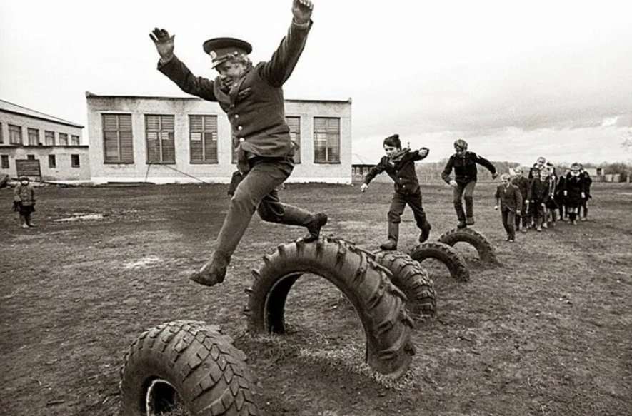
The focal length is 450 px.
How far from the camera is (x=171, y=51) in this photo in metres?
3.73

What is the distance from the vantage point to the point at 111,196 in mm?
25500

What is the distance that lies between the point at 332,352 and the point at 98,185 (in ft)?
112

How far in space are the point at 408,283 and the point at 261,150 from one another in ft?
7.97

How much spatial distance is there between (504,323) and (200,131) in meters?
34.1

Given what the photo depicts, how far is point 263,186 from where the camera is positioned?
3.54 metres

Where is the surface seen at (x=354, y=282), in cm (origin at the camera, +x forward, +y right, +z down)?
(355, 31, 59)

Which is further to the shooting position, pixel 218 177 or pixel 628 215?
pixel 218 177

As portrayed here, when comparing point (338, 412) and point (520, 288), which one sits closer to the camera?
point (338, 412)

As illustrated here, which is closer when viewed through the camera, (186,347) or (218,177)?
(186,347)

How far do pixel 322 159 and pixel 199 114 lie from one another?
34.8 ft

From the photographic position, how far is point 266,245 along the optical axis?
392 inches

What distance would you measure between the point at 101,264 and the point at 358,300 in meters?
6.44

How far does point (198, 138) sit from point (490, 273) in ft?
105

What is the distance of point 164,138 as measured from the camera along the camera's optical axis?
118 ft

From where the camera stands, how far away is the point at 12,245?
10734mm

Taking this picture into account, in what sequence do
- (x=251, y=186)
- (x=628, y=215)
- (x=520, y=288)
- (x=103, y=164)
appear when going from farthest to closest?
(x=103, y=164) → (x=628, y=215) → (x=520, y=288) → (x=251, y=186)

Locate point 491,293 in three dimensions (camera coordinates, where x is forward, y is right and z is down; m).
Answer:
(6.02, 2.36, 1.15)

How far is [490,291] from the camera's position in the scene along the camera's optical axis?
6129mm

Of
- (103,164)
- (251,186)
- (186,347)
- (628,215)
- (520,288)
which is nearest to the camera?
(186,347)

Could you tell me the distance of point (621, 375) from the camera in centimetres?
366

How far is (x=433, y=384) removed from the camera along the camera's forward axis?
353 cm

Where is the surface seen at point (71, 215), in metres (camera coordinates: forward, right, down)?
(17.05, -9.29, 0.30)
